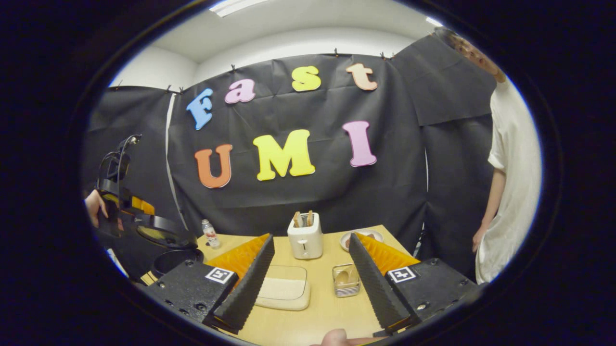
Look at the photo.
The spot at (313, 194): more than 1400 mm from the lens or not?
Nope
Distance of the spot at (245, 147) from the lens?
892 mm
Tell me the distance from the camera to the spot at (228, 166).
884 mm
